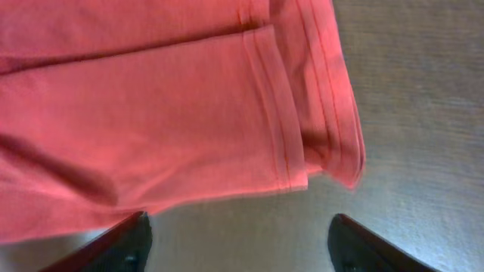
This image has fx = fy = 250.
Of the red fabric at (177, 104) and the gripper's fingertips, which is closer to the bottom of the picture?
the gripper's fingertips
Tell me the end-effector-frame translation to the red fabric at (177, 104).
0.037 m left, 0.028 m up and 0.066 m forward
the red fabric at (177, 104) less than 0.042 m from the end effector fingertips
no
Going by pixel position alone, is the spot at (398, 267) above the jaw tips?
no
